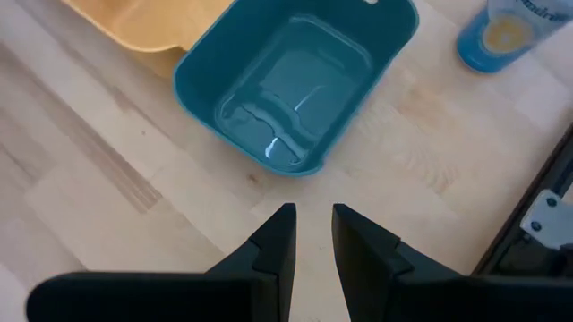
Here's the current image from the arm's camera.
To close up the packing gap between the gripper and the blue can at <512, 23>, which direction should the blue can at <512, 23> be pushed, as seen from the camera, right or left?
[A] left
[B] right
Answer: [A] left
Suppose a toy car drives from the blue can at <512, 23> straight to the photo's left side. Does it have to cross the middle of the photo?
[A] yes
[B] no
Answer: [A] yes
